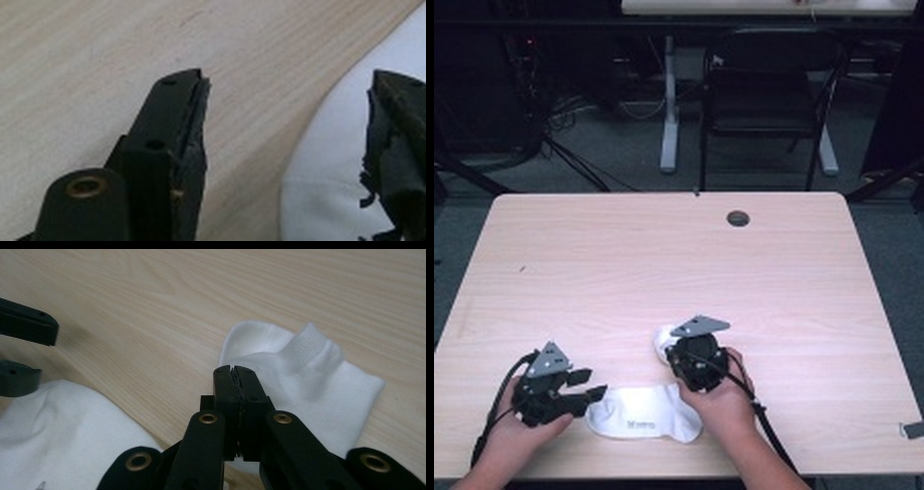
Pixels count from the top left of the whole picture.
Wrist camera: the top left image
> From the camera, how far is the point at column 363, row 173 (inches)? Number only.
5.1
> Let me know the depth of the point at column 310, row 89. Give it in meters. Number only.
0.143
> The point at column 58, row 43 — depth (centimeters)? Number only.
14.4
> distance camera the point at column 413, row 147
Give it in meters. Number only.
0.080
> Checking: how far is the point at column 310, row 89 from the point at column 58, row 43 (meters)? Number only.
0.076
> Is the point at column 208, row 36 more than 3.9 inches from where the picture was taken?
Yes
